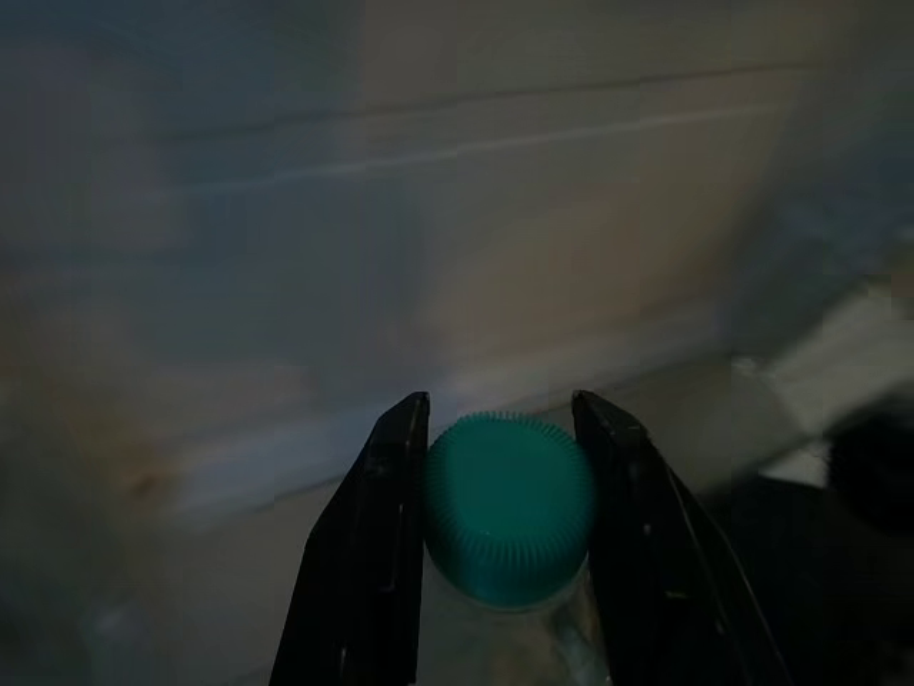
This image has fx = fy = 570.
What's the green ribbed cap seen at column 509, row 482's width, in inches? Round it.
About 1in.

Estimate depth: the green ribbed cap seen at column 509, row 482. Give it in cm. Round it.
About 9cm.

